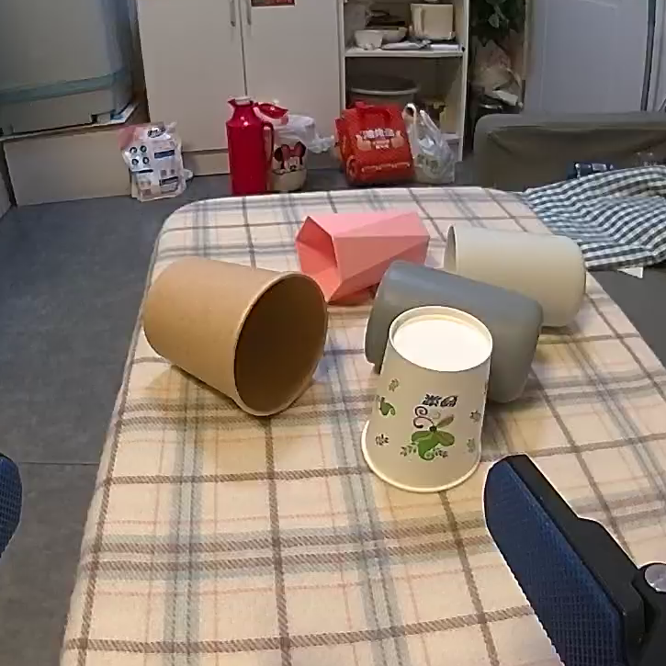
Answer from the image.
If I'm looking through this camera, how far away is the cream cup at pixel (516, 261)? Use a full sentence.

The cream cup at pixel (516, 261) lies at roughly 36.8 centimetres from the camera.

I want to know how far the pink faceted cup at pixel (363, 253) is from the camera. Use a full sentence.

Relative to the camera, the pink faceted cup at pixel (363, 253) sits at a depth of 42.5 centimetres.

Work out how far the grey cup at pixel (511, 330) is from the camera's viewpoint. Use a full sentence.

From the viewpoint of this photo, the grey cup at pixel (511, 330) is 30.7 centimetres away.

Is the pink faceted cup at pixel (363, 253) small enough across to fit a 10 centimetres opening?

yes

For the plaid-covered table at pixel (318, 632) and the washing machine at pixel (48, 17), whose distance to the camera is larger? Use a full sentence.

When the plaid-covered table at pixel (318, 632) and the washing machine at pixel (48, 17) are compared by camera distance, the farther is the washing machine.

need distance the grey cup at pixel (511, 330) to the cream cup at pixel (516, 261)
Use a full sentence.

distance from the grey cup at pixel (511, 330) to the cream cup at pixel (516, 261) is roughly 8.3 centimetres

